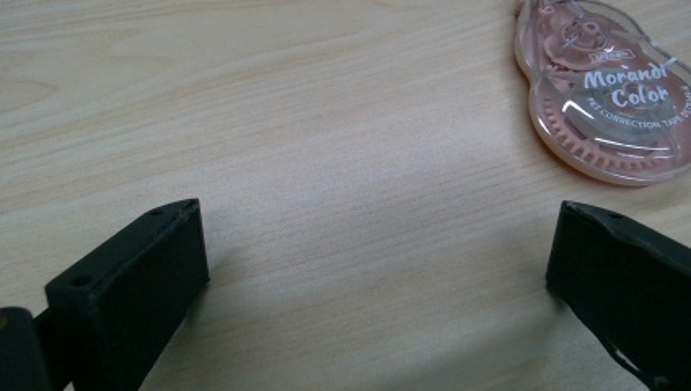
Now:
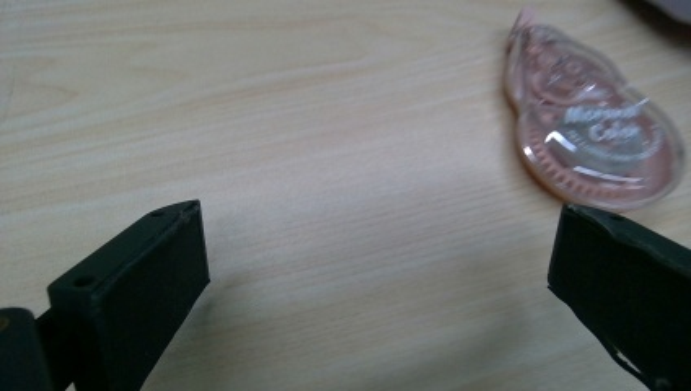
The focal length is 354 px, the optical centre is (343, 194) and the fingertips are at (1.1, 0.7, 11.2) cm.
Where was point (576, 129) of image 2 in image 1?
[595, 96]
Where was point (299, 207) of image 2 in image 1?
[295, 196]
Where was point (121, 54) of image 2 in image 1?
[102, 43]
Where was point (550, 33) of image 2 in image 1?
out of view
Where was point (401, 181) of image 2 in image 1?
[404, 163]
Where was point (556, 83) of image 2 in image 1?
[572, 46]
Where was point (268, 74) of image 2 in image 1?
[257, 55]
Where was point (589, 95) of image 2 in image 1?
[609, 57]
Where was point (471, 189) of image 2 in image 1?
[481, 168]
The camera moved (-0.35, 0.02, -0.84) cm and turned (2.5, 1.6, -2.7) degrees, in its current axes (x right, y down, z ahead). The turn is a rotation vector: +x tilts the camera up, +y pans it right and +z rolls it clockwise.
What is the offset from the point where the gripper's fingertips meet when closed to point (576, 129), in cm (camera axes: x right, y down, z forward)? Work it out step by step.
Match in image 1: (595, 96)
Lens distortion: small
Without the rotation = (595, 96) rotated by (-2.5, -1.6, 2.7) degrees = (582, 125)
Shift in x = 582 − 576 = 6 px, too small to triangulate
Depth by eye ≈ 12.0 cm
Right of the camera = (x − centre x) × depth ÷ focal length = (576 − 343) × 12.0 ÷ 354 = 7.9 cm
Down from the camera = (y − centre y) × depth ÷ focal length = (129 − 194) × 12.0 ÷ 354 = -2.2 cm
From the fingertips = (right, down, depth) − fingertips = (7.9, -2.2, 12.0) − (1.1, 0.7, 11.2) = (6.8, -2.9, 0.8) cm
Is that point where the fingertips would close? no
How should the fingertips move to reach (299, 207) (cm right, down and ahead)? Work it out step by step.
Match in image 1: (295, 196)
Lens distortion: small, but the parallax is too slight for a reliable depth
Depth by eye ≈ 11.9 cm
Right of the camera = (x − centre x) × depth ÷ focal length = (299 − 343) × 11.9 ÷ 354 = -1.5 cm
Down from the camera = (y − centre y) × depth ÷ focal length = (207 − 194) × 11.9 ÷ 354 = 0.4 cm
From the fingertips = (right, down, depth) − fingertips = (-1.5, 0.4, 11.9) − (1.1, 0.7, 11.2) = (-2.6, -0.3, 0.7) cm
Is that point where the fingertips would close? maybe
